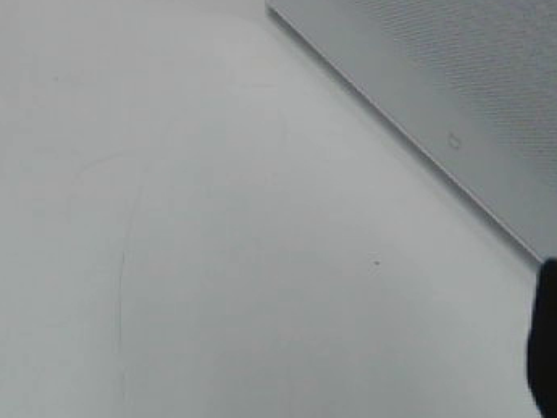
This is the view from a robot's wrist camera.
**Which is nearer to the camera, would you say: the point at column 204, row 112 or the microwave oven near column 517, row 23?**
The microwave oven near column 517, row 23.

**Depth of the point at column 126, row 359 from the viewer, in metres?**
About 0.37 metres.

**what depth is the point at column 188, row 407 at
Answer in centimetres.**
About 36 centimetres.

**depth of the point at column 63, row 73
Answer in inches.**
About 19 inches.

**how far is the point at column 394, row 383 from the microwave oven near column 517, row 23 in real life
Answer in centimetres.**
About 17 centimetres.

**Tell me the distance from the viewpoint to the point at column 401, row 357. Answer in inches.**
About 15 inches.

